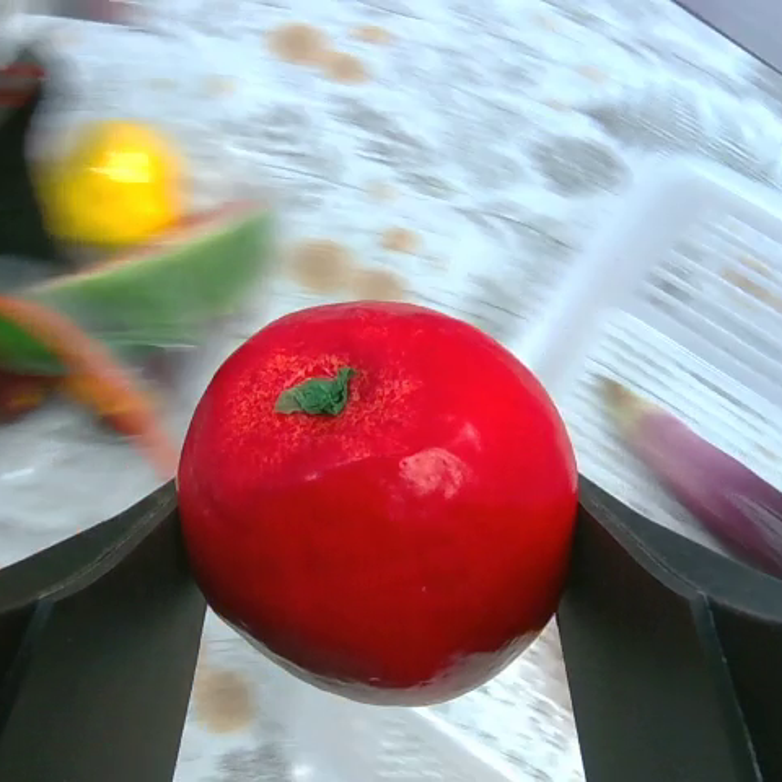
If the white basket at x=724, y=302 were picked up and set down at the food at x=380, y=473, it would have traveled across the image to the left.
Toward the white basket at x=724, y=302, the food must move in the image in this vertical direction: up.
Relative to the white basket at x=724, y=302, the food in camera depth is closer.
